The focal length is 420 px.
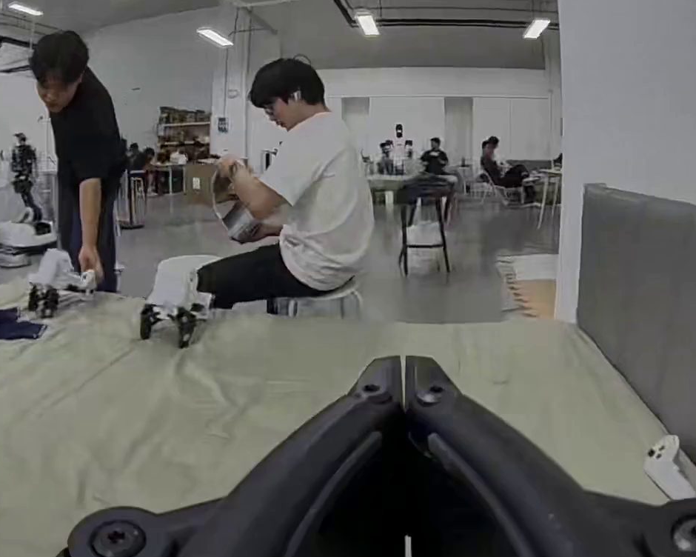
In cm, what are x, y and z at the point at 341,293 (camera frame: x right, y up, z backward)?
(-2.2, -5.3, -146.0)

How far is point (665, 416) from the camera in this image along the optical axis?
1.865 ft

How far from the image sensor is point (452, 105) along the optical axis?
298.25 inches

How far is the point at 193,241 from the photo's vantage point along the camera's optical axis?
4.60 metres

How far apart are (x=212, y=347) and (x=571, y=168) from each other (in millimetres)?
1247

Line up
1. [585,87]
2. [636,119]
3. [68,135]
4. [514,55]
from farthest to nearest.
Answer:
[514,55] > [68,135] > [585,87] > [636,119]

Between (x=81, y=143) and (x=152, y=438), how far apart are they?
1176 mm

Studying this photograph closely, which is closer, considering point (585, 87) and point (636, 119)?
point (636, 119)

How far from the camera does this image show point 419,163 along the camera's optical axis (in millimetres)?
7843

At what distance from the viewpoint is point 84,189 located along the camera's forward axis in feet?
4.26

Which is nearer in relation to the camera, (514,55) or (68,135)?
(68,135)

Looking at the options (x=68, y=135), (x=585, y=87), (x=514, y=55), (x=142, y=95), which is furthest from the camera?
(x=142, y=95)

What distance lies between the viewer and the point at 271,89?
130.9cm

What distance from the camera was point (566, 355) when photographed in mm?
878

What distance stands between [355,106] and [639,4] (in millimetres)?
7789

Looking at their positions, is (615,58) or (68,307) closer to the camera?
(615,58)

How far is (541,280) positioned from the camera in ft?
9.26

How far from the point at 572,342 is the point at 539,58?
833.5 centimetres

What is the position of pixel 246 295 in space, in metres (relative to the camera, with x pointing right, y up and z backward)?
(-0.324, -0.060, -1.334)

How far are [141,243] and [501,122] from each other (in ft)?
21.88

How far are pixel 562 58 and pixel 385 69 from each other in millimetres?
7279

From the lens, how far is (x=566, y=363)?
0.85 meters

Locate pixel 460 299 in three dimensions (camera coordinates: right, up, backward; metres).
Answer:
(0.733, -0.154, -2.732)
